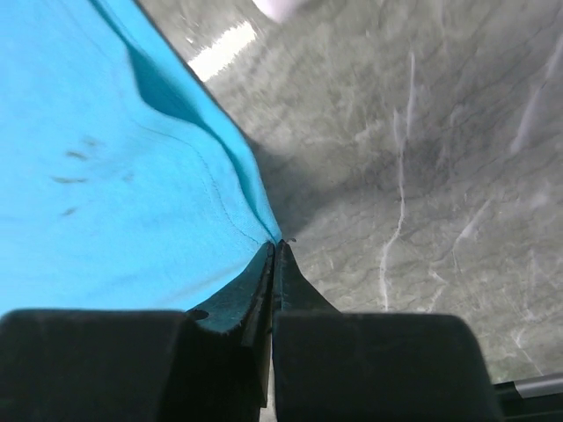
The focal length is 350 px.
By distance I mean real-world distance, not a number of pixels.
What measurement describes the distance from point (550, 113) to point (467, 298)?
0.096m

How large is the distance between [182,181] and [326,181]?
0.072 meters

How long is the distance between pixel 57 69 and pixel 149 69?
4.8cm

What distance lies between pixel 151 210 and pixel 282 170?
0.078 meters

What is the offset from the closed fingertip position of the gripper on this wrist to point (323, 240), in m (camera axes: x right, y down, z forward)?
(0.023, -0.002, 0.029)

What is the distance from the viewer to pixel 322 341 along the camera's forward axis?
0.105 feet

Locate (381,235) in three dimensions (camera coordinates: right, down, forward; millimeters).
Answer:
(45, 13, 170)

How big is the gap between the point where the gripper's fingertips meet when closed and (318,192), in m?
0.036

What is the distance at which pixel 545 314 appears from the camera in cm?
17.4

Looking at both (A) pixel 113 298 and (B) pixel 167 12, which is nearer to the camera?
(B) pixel 167 12

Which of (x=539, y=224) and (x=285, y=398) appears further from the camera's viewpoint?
(x=539, y=224)

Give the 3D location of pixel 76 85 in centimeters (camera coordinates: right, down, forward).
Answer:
(-10.0, -5.8, 16.1)

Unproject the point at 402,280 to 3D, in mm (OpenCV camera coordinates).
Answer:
(60, 38, 181)

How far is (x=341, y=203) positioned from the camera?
6.51 inches

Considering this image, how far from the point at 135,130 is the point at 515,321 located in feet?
0.704

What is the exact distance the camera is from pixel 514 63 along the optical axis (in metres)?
0.124

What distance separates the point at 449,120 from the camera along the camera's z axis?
0.138 m

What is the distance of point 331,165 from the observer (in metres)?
0.157

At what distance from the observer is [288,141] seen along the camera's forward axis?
155 mm

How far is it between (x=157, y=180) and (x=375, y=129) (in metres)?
0.109

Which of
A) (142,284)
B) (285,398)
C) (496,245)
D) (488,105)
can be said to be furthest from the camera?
(142,284)

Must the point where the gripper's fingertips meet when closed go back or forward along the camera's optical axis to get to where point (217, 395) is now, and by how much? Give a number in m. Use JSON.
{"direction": "back", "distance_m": 0.100}

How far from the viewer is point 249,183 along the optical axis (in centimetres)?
16.6

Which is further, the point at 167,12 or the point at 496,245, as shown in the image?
the point at 496,245

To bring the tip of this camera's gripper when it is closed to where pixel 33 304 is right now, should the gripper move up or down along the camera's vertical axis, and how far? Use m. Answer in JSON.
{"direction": "down", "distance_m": 0.054}

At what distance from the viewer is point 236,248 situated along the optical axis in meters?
0.188

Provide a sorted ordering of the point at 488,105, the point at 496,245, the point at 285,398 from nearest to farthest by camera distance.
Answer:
the point at 285,398
the point at 488,105
the point at 496,245
